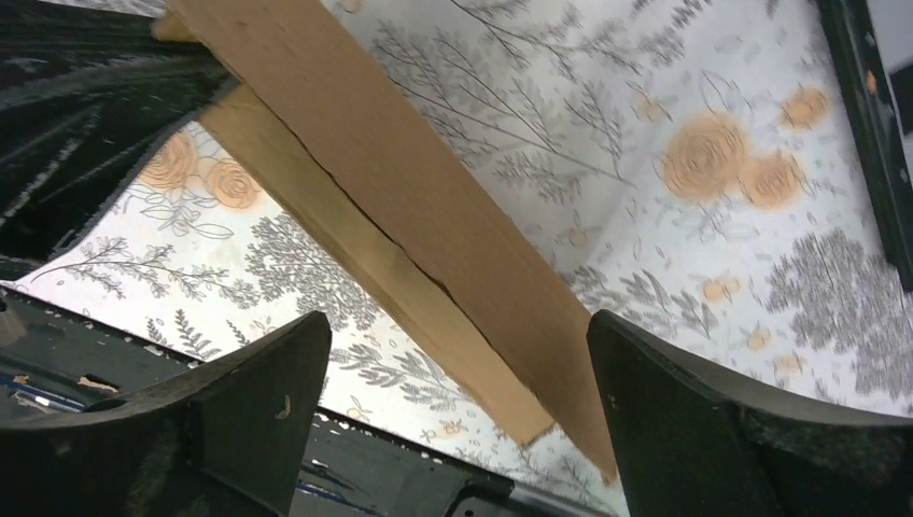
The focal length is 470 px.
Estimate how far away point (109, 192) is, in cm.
13.6
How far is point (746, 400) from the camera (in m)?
0.075
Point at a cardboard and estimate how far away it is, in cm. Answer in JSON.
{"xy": [280, 42], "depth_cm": 12.6}
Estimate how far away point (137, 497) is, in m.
0.062
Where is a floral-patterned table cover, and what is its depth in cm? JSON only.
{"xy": [638, 117], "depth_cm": 24.1}
